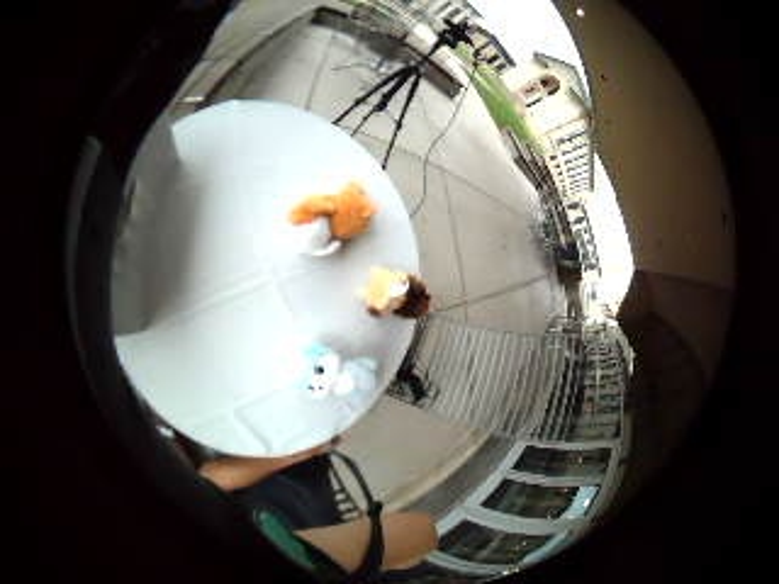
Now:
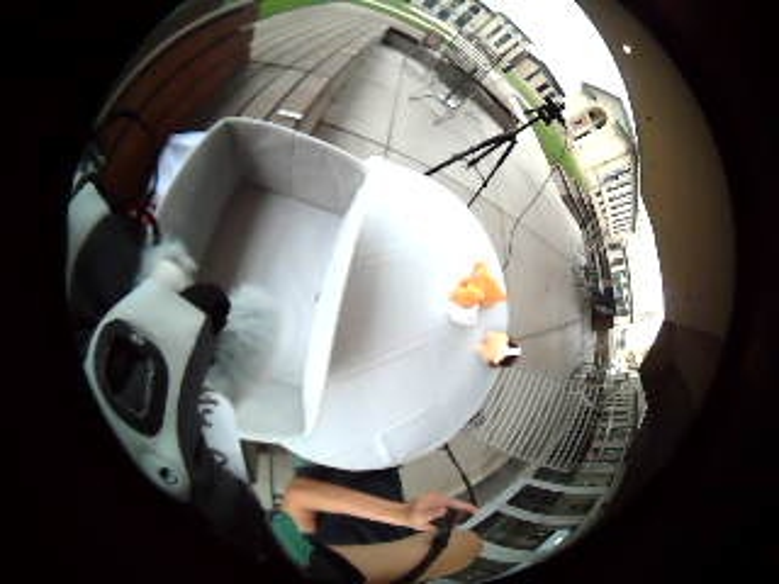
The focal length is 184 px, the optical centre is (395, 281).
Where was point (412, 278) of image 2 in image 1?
[249, 202]
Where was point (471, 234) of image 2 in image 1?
[342, 151]
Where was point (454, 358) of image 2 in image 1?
[323, 302]
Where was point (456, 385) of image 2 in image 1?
[337, 341]
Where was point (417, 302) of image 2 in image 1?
[254, 229]
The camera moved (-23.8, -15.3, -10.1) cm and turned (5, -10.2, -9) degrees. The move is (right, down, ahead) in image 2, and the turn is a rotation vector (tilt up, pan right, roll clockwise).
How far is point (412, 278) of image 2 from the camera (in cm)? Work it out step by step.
Match in image 1: (249, 202)
Lens distortion: too large to triangulate
Depth ~ 42.5 cm
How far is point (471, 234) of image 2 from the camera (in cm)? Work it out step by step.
Match in image 1: (342, 151)
Lens distortion: too large to triangulate
Depth ~ 51.9 cm
